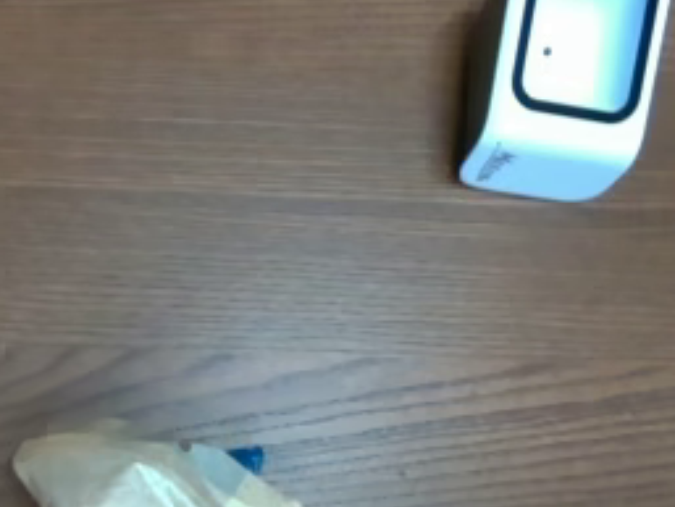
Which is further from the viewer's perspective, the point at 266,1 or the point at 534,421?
the point at 266,1

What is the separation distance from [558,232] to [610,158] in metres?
0.060

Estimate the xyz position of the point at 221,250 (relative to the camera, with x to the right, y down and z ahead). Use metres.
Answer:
(-0.067, -0.001, 0.485)

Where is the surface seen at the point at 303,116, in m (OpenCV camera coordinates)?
(-0.022, -0.080, 0.519)

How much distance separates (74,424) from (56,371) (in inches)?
1.19

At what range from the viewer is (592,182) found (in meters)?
0.516

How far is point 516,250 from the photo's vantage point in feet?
1.723

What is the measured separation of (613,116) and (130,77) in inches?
10.71

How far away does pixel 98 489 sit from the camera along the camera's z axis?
370mm

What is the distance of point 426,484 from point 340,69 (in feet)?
0.826

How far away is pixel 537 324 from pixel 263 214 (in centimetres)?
17.4

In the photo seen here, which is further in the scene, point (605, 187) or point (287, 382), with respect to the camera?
point (605, 187)

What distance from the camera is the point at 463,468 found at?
48.0cm

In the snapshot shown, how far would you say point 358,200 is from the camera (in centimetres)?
51.2

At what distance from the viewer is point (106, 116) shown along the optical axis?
1.614 feet

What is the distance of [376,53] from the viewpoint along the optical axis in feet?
1.778

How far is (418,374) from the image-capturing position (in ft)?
1.608

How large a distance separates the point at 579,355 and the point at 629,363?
0.032 m

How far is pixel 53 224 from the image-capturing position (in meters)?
0.468

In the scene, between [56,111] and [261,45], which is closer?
[56,111]

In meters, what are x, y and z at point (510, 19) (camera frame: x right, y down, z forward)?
(0.090, -0.122, 0.475)
